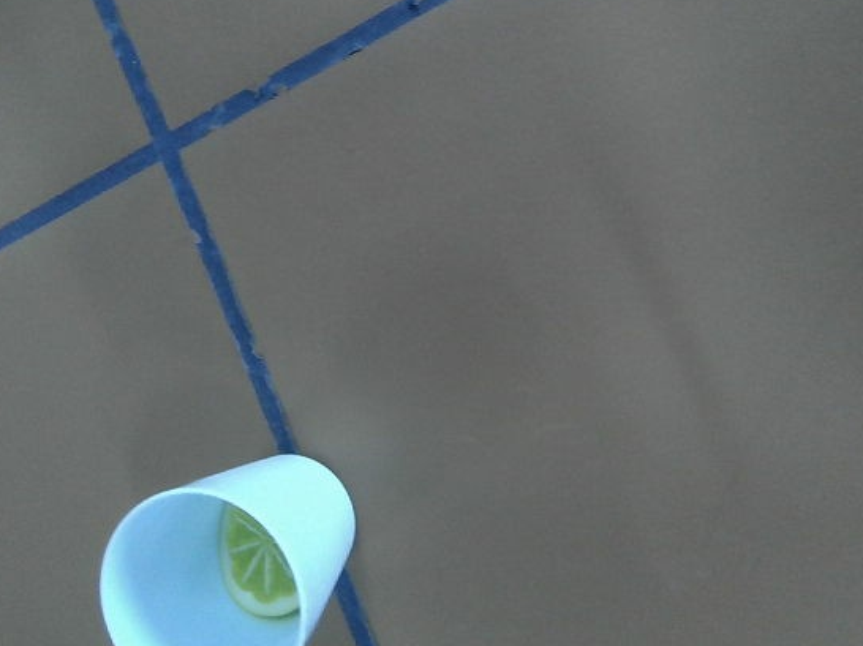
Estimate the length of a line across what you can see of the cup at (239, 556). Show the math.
Real size ≈ 8.8 cm
Endpoints: (105, 556), (346, 556)
Size in pixels = 346 - 105 = 241 px
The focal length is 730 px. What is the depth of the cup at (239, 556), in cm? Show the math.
Distance = focal length * real size / size in pixels = 730 * 8.8 / 241 = 26.7 cm
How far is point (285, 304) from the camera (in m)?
0.323
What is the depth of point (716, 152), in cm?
27.6
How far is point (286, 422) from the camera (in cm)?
32.4
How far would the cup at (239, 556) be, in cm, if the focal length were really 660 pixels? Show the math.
Distance = focal length * real size / size in pixels = 660 * 8.8 / 241 = 24.1 cm
